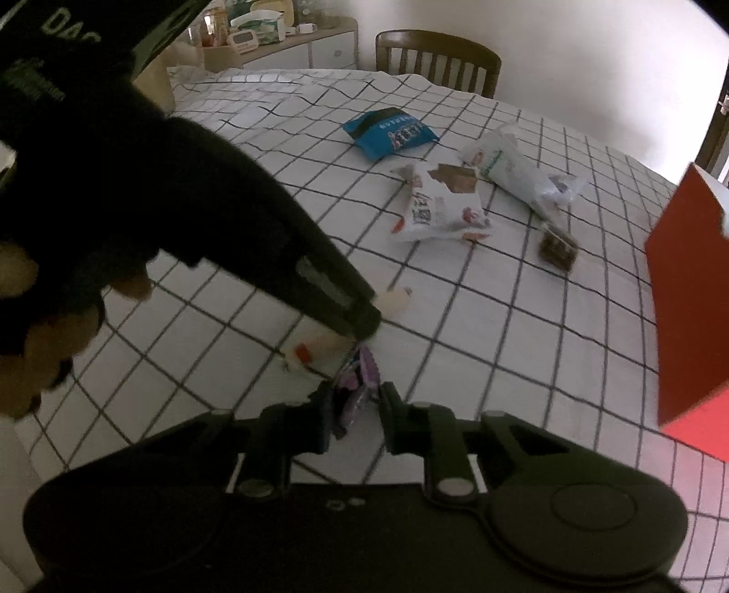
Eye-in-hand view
the small purple crinkled wrapper seen at (358,388) camera distance ... 0.129 m
the wooden chair seen at (438,59) camera distance ... 0.899 m
the surface at (531,108) camera distance ... 0.897 m
the surface at (444,487) camera distance ... 0.056 m
the surface at (390,405) camera distance ... 0.108 m
the surface at (563,73) camera distance ... 0.743 m
estimated 3D distance, the wooden chair seen at (438,59) to the small purple crinkled wrapper seen at (358,388) ... 1.204 m
